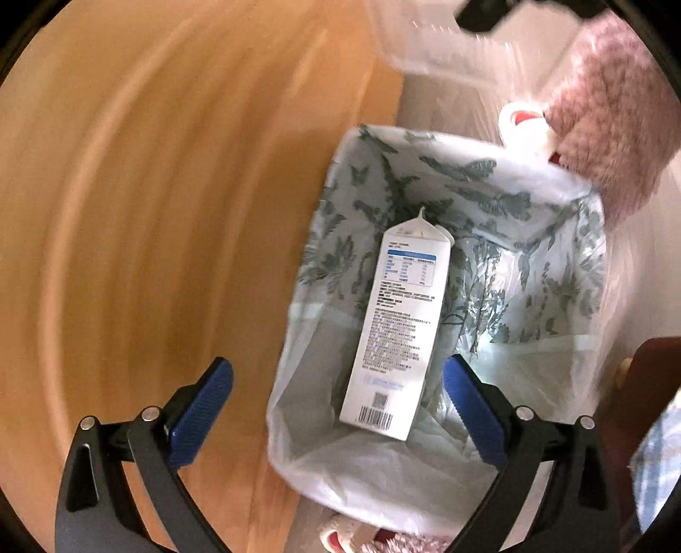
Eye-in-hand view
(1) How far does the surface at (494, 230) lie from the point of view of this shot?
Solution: 25 cm
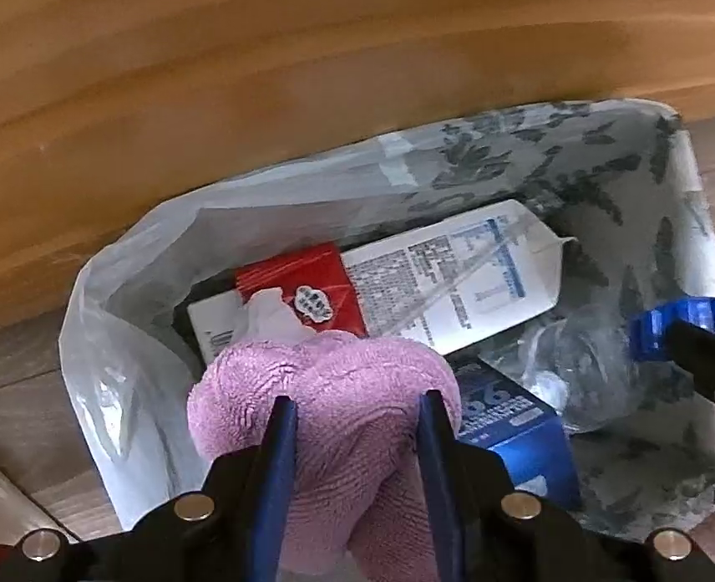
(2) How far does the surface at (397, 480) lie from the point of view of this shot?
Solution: 11 cm
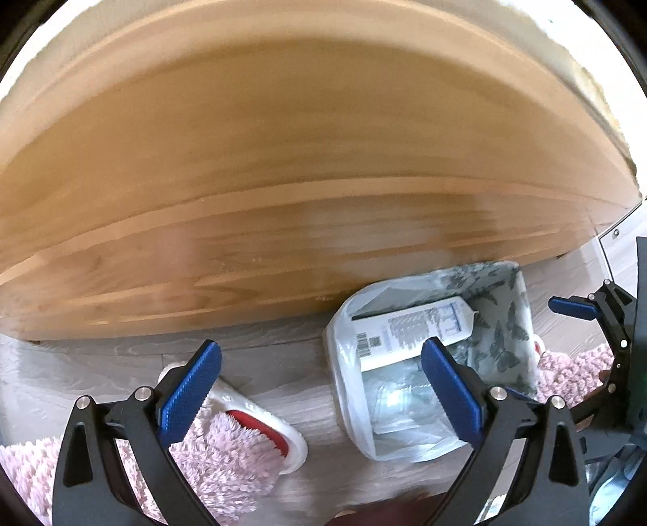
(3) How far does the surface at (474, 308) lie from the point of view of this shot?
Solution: 38 cm
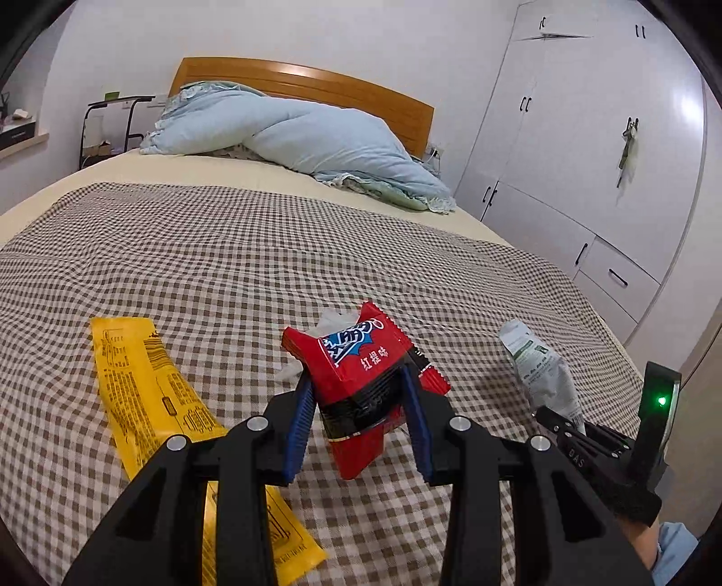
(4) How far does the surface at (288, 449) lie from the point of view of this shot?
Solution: 7 cm
